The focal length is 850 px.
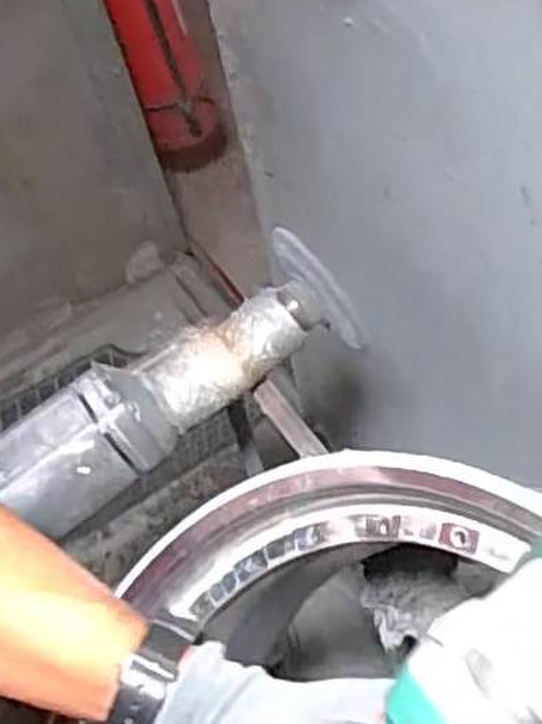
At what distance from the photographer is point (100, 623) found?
16.06 inches

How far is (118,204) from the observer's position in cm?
156.8

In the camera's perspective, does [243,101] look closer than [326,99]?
No

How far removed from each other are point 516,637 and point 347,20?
54.9 cm

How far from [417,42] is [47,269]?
1.07m

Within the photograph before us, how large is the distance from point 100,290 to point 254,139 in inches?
30.58

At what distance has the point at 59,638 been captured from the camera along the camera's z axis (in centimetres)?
40.4

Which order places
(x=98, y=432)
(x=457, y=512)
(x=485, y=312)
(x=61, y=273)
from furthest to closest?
(x=61, y=273) > (x=485, y=312) > (x=98, y=432) > (x=457, y=512)

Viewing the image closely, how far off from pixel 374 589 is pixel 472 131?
0.37 metres

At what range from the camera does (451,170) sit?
2.330 feet

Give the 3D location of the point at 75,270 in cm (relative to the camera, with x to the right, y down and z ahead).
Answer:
(-36.6, -17.9, 162.2)

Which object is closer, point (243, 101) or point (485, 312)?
point (485, 312)

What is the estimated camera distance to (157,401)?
0.73m

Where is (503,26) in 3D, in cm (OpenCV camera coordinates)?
(16.4, -23.8, 56.3)

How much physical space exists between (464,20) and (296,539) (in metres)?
0.39

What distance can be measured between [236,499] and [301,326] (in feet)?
0.87

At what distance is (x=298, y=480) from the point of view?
1.616ft

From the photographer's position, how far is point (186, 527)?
52.7 centimetres

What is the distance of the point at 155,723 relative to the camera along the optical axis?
39.9 cm

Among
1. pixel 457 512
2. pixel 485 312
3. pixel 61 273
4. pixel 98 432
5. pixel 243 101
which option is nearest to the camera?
pixel 457 512

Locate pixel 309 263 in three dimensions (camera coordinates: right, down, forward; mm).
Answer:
(34, -87, 730)

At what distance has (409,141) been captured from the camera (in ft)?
2.40
